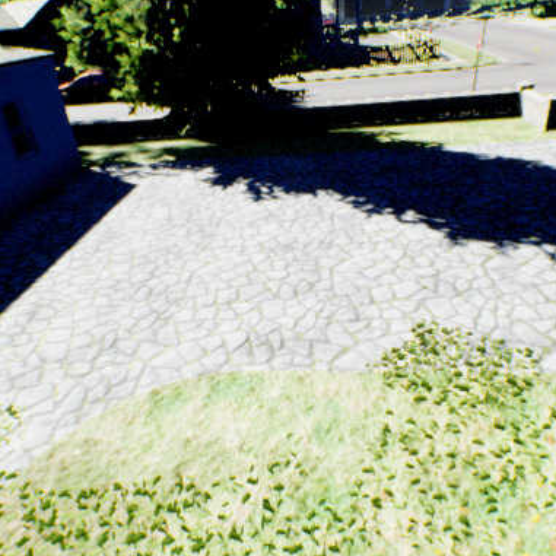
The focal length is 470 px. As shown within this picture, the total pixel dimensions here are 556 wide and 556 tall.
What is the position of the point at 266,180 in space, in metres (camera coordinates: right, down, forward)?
(-0.33, -2.67, 12.74)

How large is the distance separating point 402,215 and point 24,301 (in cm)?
754

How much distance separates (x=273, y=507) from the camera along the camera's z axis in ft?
14.5

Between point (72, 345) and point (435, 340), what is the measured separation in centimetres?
520

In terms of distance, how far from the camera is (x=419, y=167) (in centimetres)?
1259

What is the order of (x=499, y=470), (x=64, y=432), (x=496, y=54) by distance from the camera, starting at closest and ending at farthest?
(x=499, y=470)
(x=64, y=432)
(x=496, y=54)

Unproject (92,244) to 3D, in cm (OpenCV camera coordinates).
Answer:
(-400, -73, 1000)

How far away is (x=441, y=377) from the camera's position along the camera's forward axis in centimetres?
572

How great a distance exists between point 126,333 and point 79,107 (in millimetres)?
24839

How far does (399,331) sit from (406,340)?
10.8 inches

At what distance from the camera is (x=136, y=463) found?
4.96 m

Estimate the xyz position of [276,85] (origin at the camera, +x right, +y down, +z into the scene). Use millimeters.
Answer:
(-103, -11533, 27920)

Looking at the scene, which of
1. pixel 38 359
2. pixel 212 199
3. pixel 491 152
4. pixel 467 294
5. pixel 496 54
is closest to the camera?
pixel 38 359

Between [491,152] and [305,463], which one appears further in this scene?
[491,152]

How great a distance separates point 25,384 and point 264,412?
10.9ft

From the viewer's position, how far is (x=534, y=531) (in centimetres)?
404

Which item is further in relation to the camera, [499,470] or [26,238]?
[26,238]

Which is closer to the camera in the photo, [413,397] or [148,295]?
[413,397]

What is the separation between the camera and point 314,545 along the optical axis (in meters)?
4.07

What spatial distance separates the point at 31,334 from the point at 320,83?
23858 millimetres

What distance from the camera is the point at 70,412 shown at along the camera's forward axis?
5.69 metres

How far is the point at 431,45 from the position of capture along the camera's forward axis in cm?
2944

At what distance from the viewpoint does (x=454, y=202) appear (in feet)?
33.9
